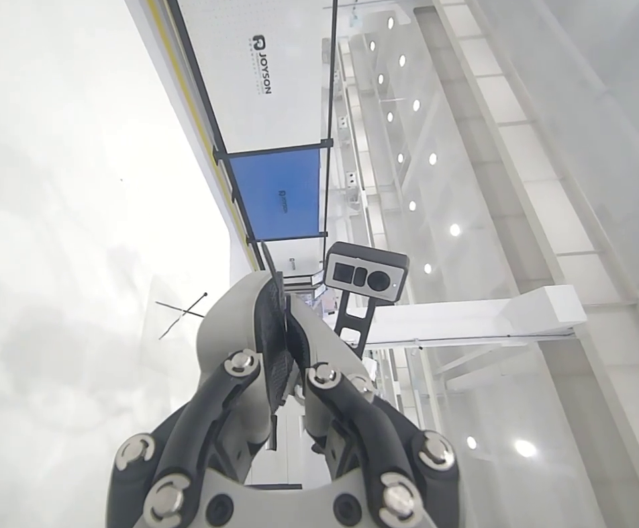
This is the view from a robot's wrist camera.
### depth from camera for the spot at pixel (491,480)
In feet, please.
Looks like 12.2 ft.

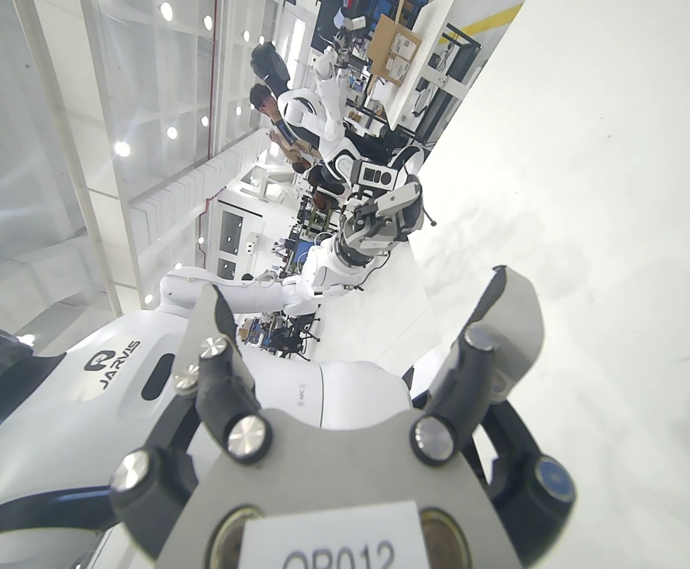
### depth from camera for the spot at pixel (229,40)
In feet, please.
Looks like 13.7 ft.

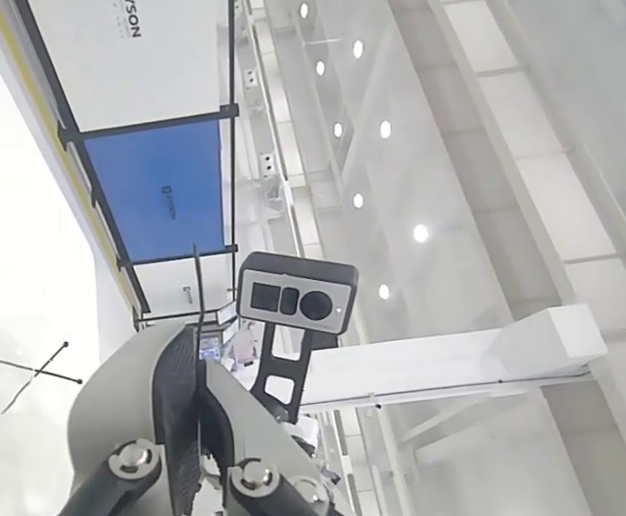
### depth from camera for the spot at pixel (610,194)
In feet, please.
Looks like 12.5 ft.

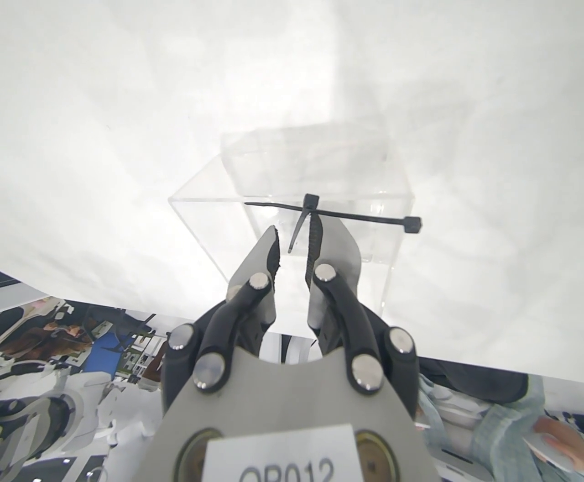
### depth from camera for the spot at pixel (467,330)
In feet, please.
Looks like 0.6 ft.

